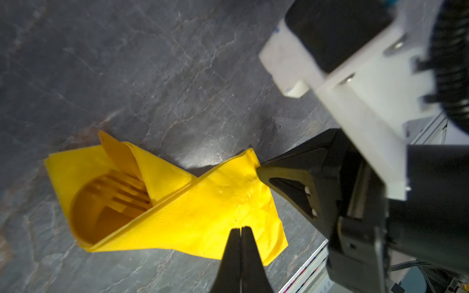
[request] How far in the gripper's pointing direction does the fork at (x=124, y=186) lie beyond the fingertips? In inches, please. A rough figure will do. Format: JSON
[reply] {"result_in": 1}
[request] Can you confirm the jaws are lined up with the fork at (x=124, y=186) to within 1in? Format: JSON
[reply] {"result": false}
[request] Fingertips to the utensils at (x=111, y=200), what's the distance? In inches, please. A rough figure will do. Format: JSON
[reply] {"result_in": 3}
